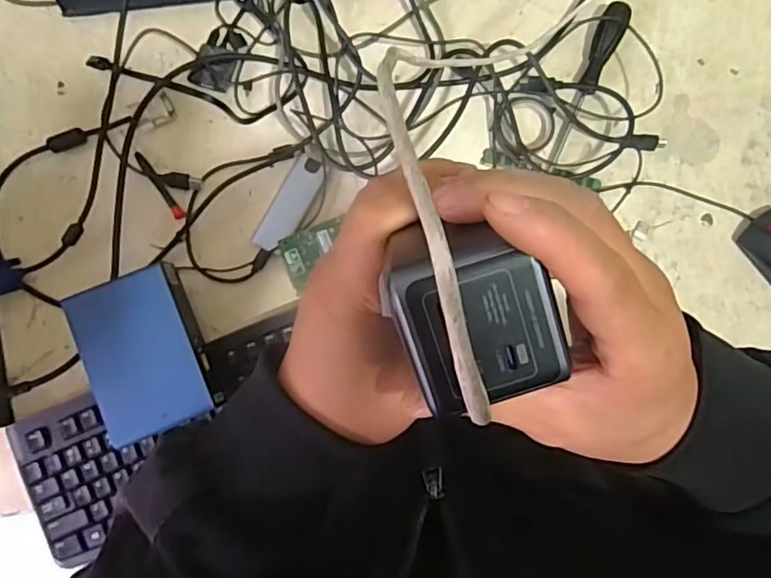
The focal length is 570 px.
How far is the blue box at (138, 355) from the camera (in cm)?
54.9
